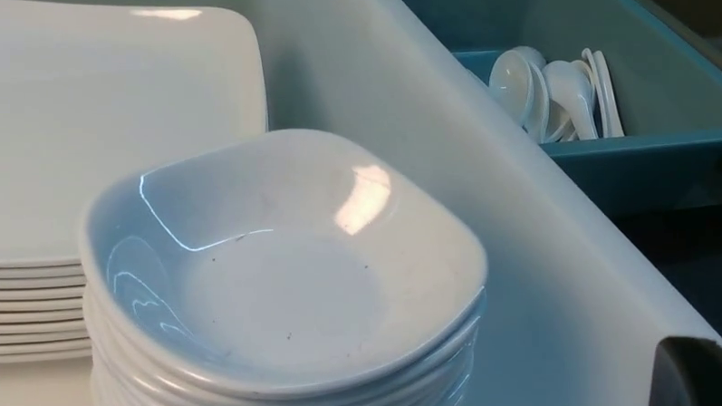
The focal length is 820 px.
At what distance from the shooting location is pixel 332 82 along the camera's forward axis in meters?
0.52

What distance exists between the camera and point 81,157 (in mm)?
446

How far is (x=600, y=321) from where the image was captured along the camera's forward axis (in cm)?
30.4

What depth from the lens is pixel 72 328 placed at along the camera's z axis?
398 mm

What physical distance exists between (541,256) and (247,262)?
0.12 metres

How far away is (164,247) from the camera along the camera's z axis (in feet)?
0.98

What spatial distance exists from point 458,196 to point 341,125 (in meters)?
0.14

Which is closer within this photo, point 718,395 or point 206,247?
point 718,395

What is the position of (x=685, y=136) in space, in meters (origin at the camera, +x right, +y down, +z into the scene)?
(0.198, -0.041, 0.491)

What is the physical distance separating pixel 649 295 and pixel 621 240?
3.1 centimetres

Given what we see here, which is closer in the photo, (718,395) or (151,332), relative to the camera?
(718,395)

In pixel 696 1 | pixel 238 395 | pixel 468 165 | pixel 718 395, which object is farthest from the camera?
pixel 696 1

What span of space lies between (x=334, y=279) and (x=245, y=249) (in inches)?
1.47

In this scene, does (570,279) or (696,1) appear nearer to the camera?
(570,279)

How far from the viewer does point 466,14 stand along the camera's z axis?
2.329 feet

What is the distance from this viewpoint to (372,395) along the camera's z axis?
0.24 metres

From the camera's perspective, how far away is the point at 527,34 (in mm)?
735

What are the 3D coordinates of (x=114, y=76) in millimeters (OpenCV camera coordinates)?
(-149, -77, 504)

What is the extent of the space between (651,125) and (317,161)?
14.40 inches

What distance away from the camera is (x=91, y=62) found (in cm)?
51.2

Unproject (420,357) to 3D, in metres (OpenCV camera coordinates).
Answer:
(0.018, 0.047, 0.251)

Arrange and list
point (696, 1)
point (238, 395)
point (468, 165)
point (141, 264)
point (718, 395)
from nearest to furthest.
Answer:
point (718, 395) → point (238, 395) → point (141, 264) → point (468, 165) → point (696, 1)

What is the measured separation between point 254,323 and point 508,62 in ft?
1.40
